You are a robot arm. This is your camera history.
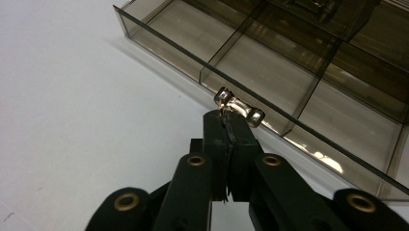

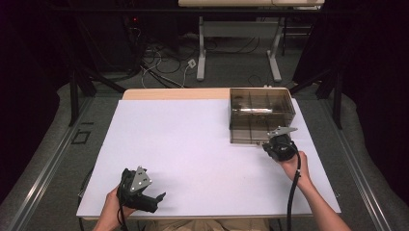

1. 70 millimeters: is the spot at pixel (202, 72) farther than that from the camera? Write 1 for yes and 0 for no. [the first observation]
1
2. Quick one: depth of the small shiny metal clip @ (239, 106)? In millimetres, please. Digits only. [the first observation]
139
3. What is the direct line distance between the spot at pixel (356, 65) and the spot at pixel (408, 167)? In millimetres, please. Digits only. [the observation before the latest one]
85
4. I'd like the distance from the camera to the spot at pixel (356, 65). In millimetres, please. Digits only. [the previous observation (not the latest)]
175
